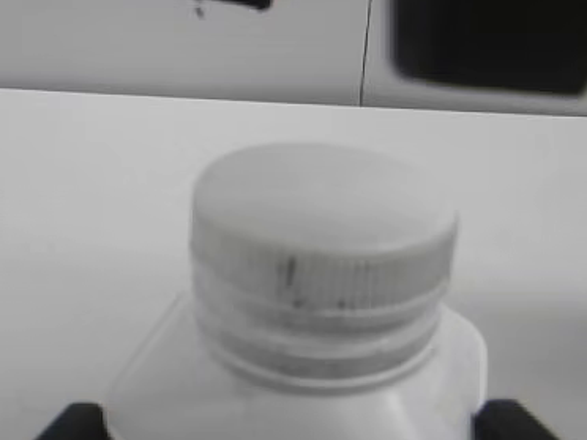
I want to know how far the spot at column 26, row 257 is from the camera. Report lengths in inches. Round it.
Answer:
15in
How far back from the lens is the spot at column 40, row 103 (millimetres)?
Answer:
555mm
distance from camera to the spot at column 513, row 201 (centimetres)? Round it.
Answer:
45cm
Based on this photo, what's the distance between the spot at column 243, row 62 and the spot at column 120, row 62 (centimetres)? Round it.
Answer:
9cm
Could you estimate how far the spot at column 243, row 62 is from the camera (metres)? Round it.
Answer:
0.55m
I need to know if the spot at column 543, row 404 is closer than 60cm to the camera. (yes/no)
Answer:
yes
